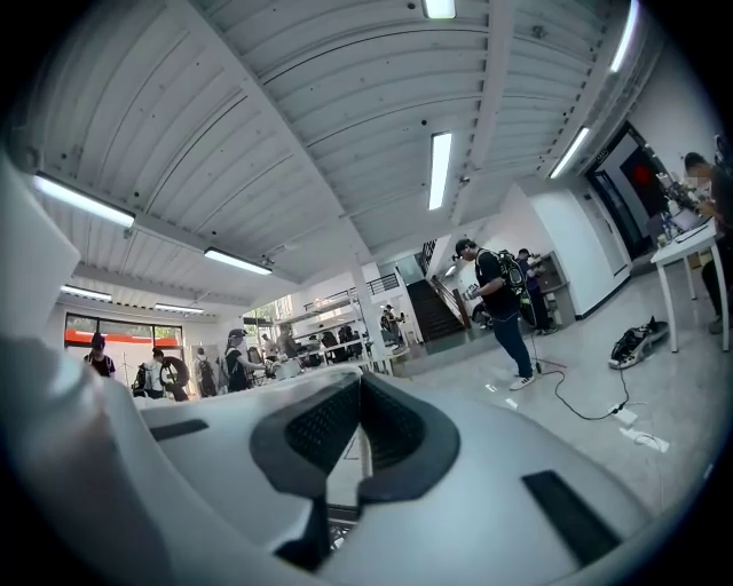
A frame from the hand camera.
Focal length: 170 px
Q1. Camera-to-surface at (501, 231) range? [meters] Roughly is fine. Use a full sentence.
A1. Relative to the camera, the surface at (501, 231) sits at a depth of 3.5m.

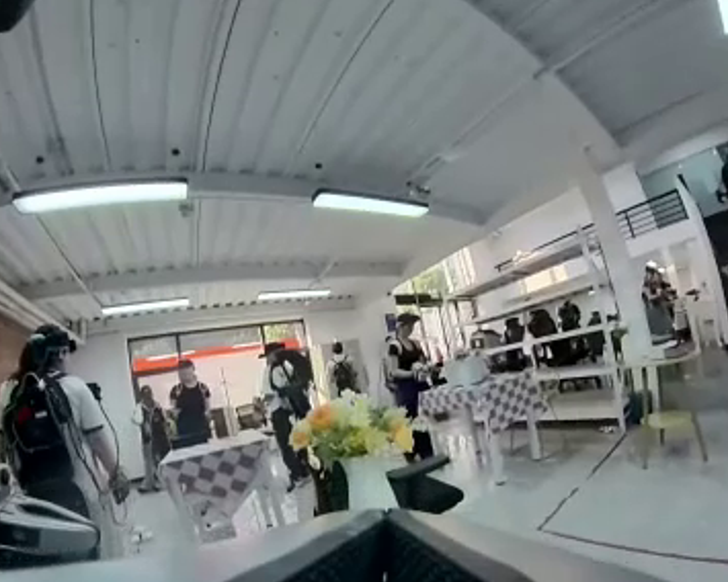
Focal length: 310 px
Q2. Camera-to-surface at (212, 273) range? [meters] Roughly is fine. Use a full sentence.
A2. Relative to the camera, the surface at (212, 273) sits at a depth of 4.1m.

